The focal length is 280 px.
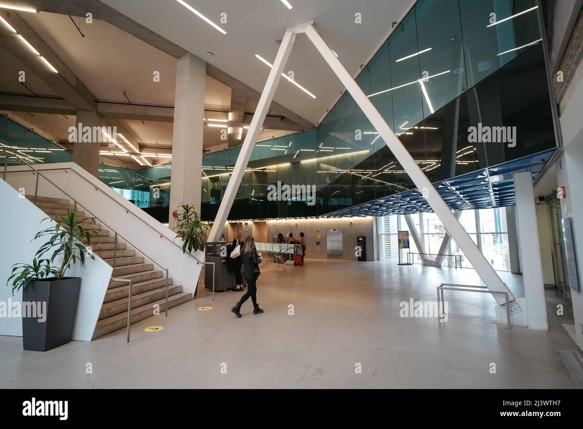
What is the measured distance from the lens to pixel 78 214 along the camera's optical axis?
752 cm

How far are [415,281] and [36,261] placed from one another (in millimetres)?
10553

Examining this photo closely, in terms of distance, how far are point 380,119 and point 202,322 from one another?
5.66 meters

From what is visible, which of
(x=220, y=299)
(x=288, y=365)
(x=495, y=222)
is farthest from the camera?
(x=495, y=222)

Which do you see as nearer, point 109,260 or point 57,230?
point 57,230

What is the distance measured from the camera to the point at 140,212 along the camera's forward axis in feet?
26.3

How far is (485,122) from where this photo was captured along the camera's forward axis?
4.77 meters

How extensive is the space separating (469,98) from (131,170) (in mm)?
21825

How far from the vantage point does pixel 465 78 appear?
537 cm

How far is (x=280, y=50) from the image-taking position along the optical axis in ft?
26.9

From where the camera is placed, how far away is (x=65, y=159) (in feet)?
40.7

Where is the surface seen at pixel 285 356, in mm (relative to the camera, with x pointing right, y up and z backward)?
(-82, -1920, -3793)

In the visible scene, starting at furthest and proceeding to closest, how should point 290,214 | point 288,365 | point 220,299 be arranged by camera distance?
1. point 290,214
2. point 220,299
3. point 288,365

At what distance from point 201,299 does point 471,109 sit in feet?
24.8

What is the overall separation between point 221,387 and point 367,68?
1060 centimetres

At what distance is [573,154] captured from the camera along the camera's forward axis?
12.5ft

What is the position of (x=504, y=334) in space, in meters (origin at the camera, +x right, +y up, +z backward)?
(3.57, -2.02, -4.71)

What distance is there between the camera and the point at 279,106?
546 inches

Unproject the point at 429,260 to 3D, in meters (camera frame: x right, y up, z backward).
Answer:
(7.73, -2.55, -15.73)

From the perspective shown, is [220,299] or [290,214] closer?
[220,299]

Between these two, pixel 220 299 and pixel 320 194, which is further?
pixel 320 194

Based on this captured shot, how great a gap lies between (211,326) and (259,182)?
15757 mm

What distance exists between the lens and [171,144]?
2223 centimetres
